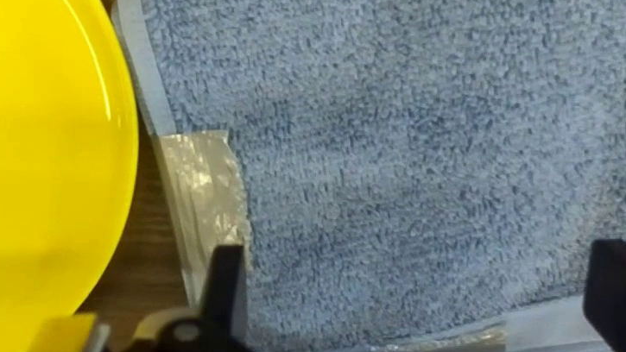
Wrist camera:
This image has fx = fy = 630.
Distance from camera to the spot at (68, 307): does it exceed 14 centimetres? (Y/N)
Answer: Y
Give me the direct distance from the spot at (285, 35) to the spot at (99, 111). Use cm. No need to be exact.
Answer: Looks like 7 centimetres.
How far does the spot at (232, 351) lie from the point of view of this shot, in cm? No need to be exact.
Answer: Roughly 11 centimetres.
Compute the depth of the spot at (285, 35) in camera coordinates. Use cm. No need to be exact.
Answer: I'd estimate 20 centimetres.
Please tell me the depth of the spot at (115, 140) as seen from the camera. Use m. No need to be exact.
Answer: 0.22 metres or so.
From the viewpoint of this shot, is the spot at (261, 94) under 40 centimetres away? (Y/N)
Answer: Y
